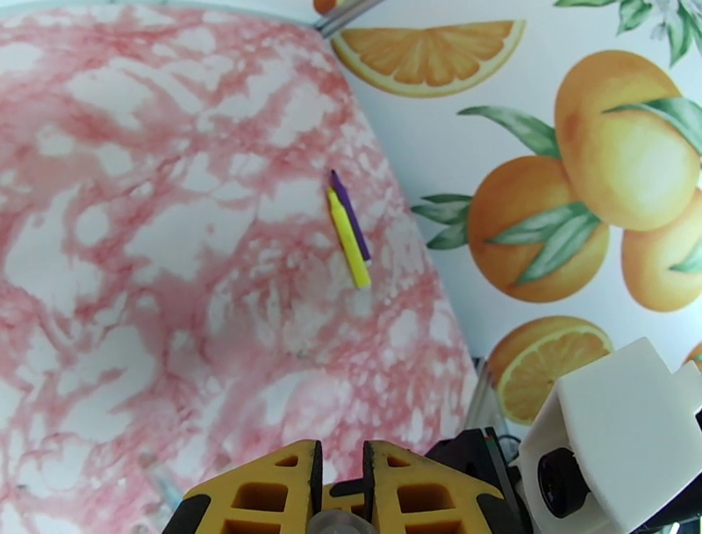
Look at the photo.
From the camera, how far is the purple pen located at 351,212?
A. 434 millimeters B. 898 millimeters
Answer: A
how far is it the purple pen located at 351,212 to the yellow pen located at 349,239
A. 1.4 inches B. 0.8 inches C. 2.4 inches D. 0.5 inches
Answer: A
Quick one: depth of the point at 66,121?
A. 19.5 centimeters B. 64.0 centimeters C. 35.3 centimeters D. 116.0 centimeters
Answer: A
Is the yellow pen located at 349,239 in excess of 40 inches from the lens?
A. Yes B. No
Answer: B
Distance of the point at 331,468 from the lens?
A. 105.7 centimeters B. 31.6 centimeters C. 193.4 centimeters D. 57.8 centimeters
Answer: B
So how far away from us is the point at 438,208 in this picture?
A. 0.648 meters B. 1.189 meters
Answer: A
